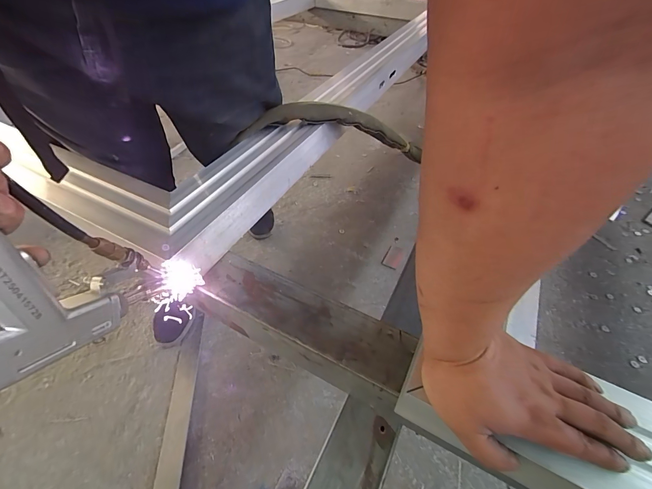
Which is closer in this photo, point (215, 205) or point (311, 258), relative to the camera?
point (215, 205)

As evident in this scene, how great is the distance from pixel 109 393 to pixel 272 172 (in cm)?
67.6

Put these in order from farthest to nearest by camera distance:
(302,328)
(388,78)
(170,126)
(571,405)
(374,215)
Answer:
(374,215) > (388,78) > (170,126) > (302,328) > (571,405)

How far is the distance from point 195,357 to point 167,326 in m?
0.113

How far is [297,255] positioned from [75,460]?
2.355 feet

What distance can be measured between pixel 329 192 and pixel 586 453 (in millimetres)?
1111

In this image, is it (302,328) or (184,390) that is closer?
(302,328)

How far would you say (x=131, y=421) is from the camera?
0.706m

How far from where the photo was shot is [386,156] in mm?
1408

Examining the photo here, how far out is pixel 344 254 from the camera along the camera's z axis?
1.051 metres

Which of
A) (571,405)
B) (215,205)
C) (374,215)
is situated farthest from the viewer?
(374,215)

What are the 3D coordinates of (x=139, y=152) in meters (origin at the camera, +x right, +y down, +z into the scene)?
(-0.333, -0.165, 0.557)

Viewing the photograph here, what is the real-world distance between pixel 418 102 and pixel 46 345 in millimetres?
1776

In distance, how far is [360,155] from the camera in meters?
1.422

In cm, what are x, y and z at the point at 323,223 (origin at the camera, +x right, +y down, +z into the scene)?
(-1.0, -7.9, 115.0)

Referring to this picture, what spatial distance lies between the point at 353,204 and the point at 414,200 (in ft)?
0.779

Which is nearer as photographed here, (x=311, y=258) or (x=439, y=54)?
(x=439, y=54)

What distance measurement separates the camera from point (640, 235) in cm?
131.9

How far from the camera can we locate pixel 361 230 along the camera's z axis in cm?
112.4

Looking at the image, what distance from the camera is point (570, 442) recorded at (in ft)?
0.781

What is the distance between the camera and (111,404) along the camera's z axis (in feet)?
2.389

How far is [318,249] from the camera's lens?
3.491 feet

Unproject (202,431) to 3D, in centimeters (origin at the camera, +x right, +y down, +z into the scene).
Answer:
(-27.5, 41.7, 69.4)
